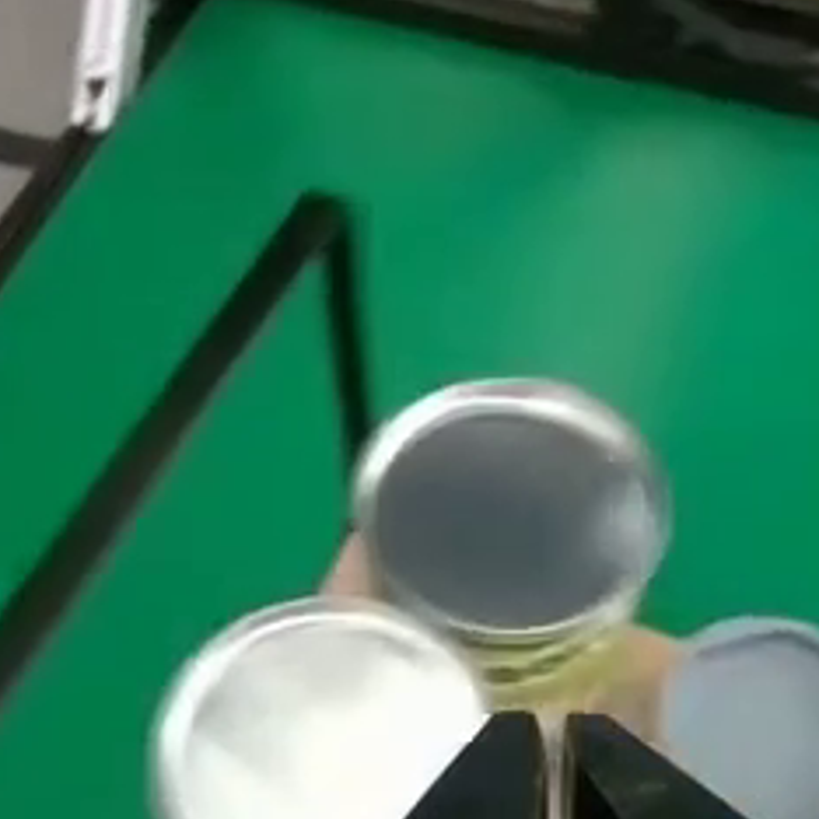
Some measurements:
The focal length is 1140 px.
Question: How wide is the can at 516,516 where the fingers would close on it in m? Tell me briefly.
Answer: Somewhere near 0.070m.

